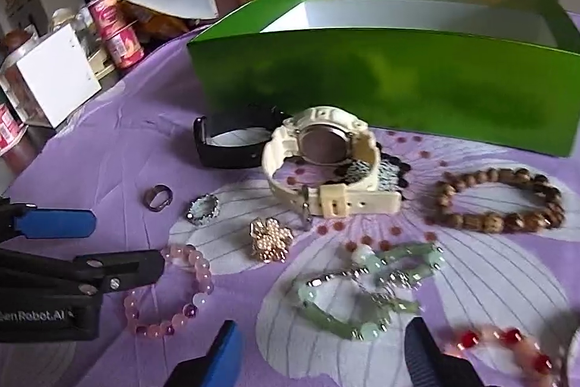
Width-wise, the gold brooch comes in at 0.8 inches.
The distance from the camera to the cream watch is 8.9 inches.
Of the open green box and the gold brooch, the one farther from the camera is the open green box.
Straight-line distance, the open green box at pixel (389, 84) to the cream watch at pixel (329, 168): 2.6 inches.
